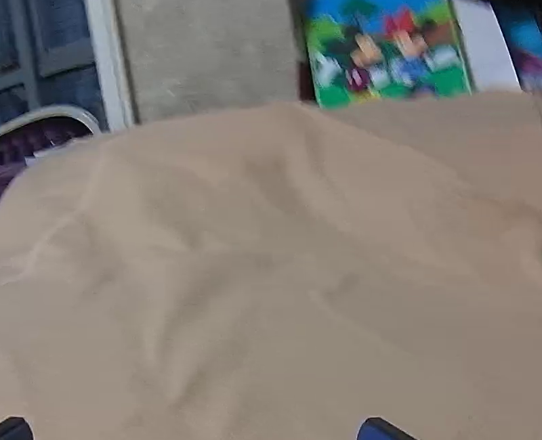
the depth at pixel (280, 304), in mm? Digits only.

333

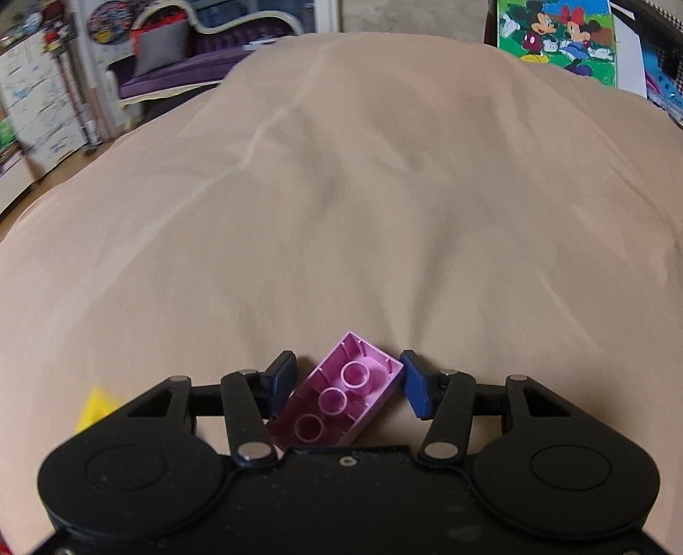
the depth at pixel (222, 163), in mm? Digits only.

321

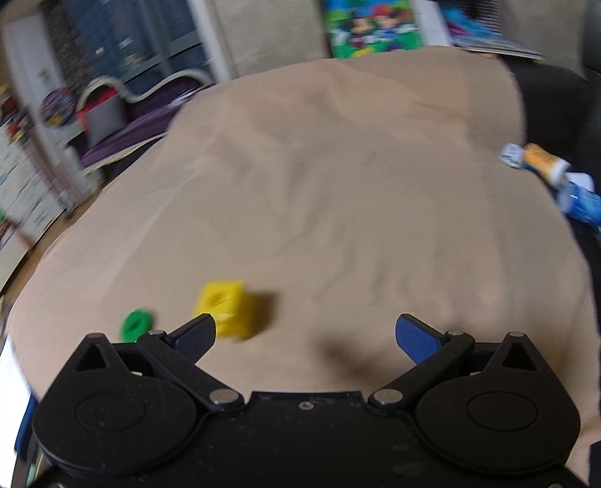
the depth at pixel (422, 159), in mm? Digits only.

373

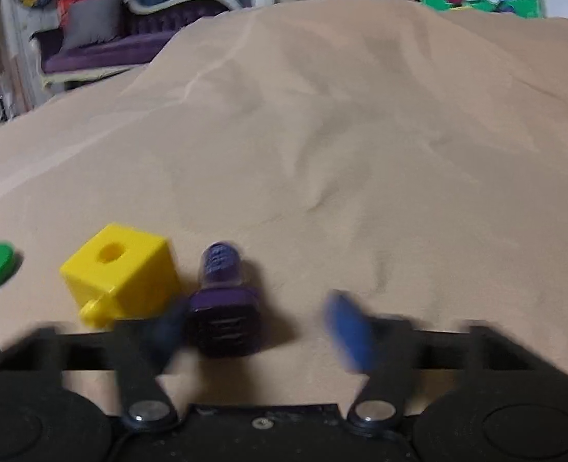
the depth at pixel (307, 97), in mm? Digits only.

381

